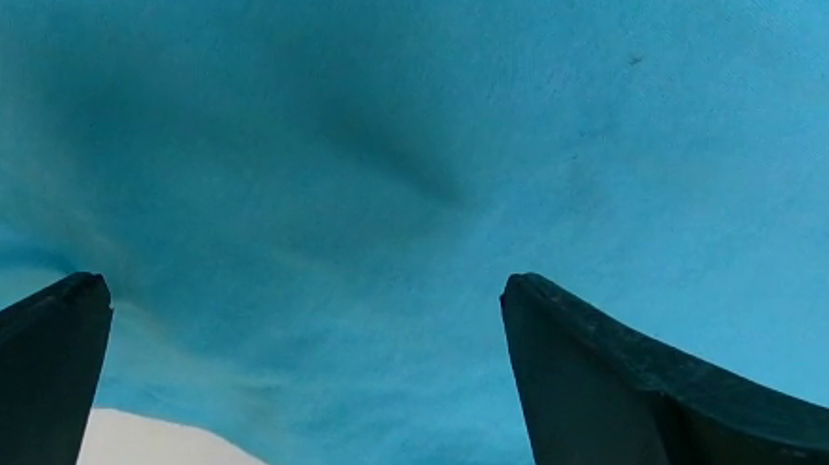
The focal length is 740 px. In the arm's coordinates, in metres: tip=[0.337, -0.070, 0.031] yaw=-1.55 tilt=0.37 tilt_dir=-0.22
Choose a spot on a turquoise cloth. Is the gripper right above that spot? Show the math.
Turquoise cloth: at (304, 42)
Going straight down, the gripper lands at: (300, 245)
Error right in the picture ~ 0.002 m
Error up in the picture ~ 0.047 m
Picture right, in the arm's axes = (cos(yaw), sin(yaw)) = (cos(-1.55), sin(-1.55)) = (0.021, -1.000)
Picture up, in the arm's axes = (-sin(yaw), cos(yaw)) = (1.000, 0.021)
Move = error right * picture right + error up * picture up = 0.002 * (0.021, -1.000) + 0.047 * (1.000, 0.021) = (0.047, -0.001) m
Target = tip + move = (0.337, -0.070) + (0.047, -0.001) = (0.384, -0.071) m
Length of the move = sqrt(0.047**2 + (-0.001)**2) = 0.047 m
Lined up (within 0.02 m)? 0.047 >= 0.02, so no
